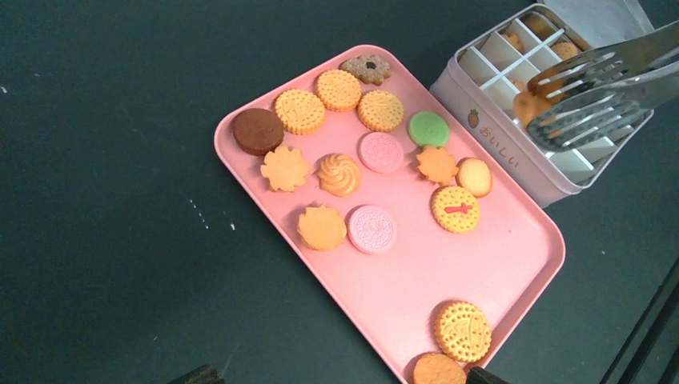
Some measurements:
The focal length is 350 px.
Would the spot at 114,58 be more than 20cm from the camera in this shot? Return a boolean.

true

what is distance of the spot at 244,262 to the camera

28.3cm

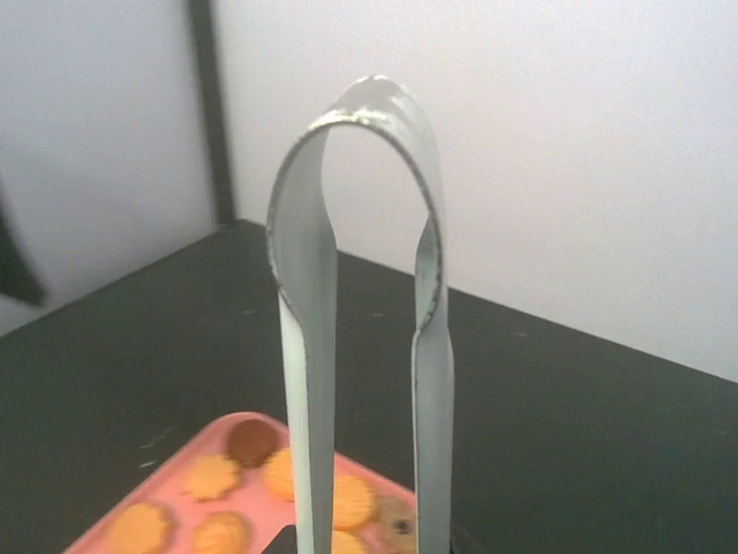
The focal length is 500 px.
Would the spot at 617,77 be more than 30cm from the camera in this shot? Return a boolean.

true

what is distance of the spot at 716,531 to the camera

37.7cm

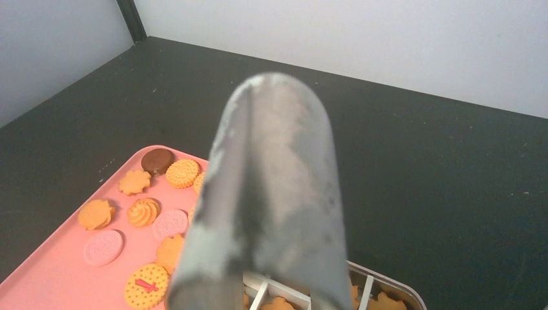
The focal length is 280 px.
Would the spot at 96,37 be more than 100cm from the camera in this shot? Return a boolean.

false

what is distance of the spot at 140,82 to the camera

59.1cm

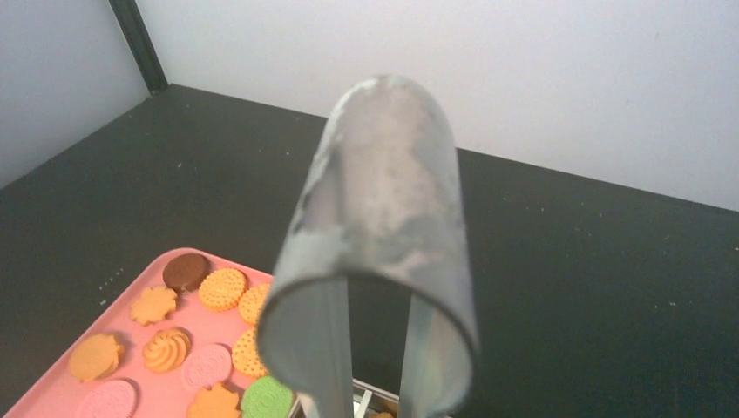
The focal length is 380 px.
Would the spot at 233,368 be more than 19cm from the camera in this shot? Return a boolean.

true

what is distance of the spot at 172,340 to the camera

34.3cm

